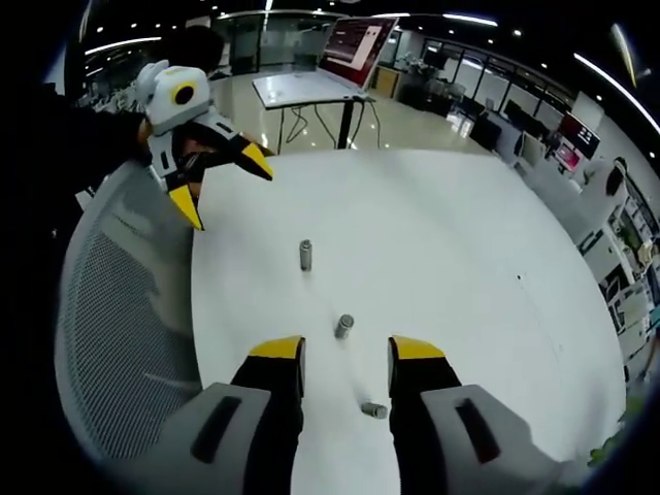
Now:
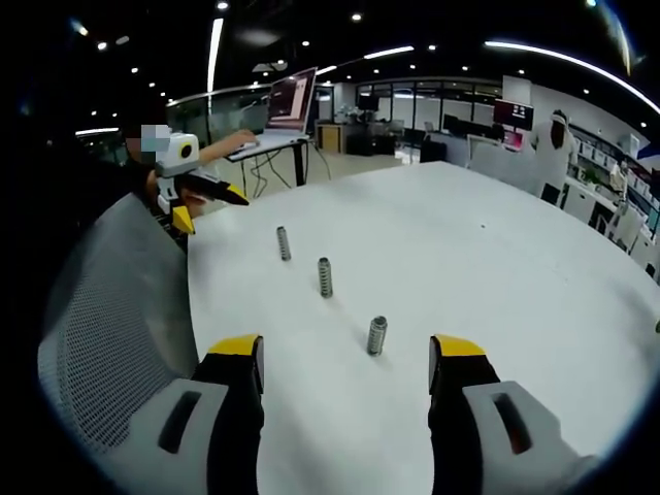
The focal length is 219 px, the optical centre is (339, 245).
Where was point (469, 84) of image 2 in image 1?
[543, 81]
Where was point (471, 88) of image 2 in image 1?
[543, 85]
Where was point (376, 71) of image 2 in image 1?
[451, 32]
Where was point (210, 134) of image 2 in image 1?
[260, 50]
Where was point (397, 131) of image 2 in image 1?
[456, 96]
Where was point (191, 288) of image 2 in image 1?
[196, 277]
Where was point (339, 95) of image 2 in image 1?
[406, 42]
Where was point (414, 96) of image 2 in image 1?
[482, 68]
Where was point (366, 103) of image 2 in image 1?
[432, 59]
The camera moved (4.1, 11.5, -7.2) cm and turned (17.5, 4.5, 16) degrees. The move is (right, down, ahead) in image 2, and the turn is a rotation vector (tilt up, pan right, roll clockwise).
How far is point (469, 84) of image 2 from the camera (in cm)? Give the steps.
Same point in image 1: (543, 81)
Lens distortion: too large to triangulate
Estimated depth ≈ 318.0 cm
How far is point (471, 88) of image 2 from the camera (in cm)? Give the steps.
Same point in image 1: (543, 85)
Lens distortion: too large to triangulate
Estimated depth ≈ 319.5 cm
